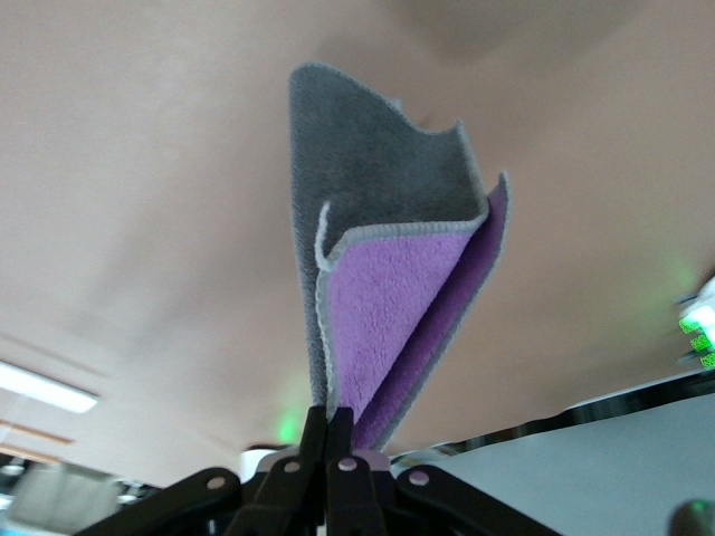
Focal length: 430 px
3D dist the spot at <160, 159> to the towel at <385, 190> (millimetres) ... 326
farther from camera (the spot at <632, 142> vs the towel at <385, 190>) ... spot at <632, 142>
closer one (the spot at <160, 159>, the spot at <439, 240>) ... spot at <439, 240>
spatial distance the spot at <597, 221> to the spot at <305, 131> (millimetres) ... 365
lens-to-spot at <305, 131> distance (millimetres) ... 238
